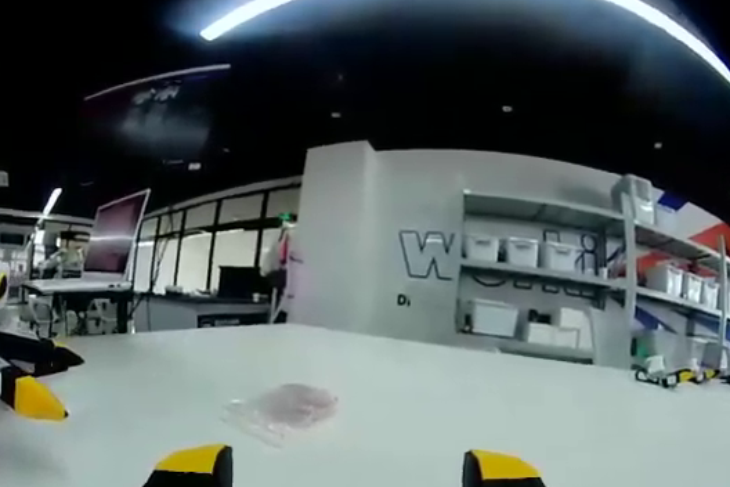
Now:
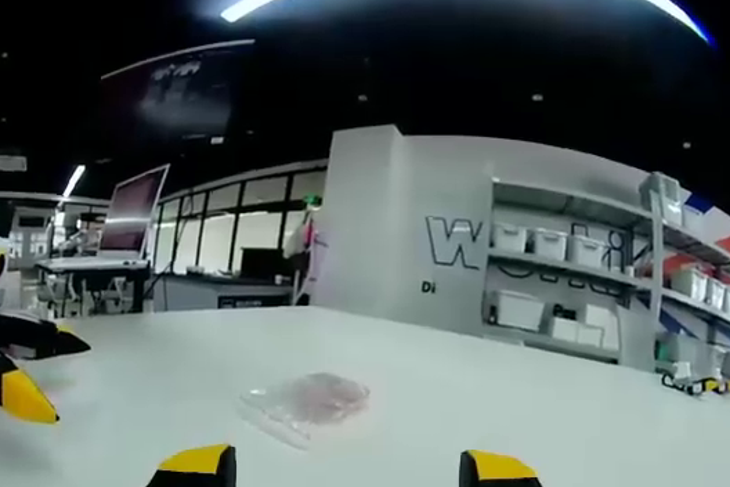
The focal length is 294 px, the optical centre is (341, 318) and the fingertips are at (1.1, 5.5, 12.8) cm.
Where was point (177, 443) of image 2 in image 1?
[170, 447]
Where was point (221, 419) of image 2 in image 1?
[206, 426]
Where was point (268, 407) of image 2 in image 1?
[247, 413]
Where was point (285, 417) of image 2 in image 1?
[262, 420]
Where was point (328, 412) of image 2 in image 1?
[300, 416]
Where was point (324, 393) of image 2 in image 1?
[296, 400]
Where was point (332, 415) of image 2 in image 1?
[304, 419]
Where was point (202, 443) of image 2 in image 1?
[198, 443]
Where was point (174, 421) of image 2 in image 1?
[165, 429]
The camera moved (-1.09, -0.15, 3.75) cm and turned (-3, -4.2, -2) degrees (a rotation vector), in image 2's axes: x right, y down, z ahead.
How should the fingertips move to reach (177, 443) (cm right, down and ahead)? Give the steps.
Match in image 1: (170, 447)
Lens distortion: too large to triangulate
Depth by eye ≈ 18.9 cm
Right of the camera ≈ -12.8 cm
Down from the camera ≈ 9.7 cm
Offset = (right, down, depth) - fingertips = (-12.8, 9.7, 18.9) - (1.1, 5.5, 12.8) = (-13.9, 4.2, 6.1) cm
Between the fingers? no
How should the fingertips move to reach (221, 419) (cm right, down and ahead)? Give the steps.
Match in image 1: (206, 426)
Lens distortion: too large to triangulate
Depth by eye ≈ 24.4 cm
Right of the camera ≈ -11.0 cm
Down from the camera ≈ 9.3 cm
Offset = (right, down, depth) - fingertips = (-11.0, 9.3, 24.4) - (1.1, 5.5, 12.8) = (-12.1, 3.8, 11.6) cm
Between the fingers? no
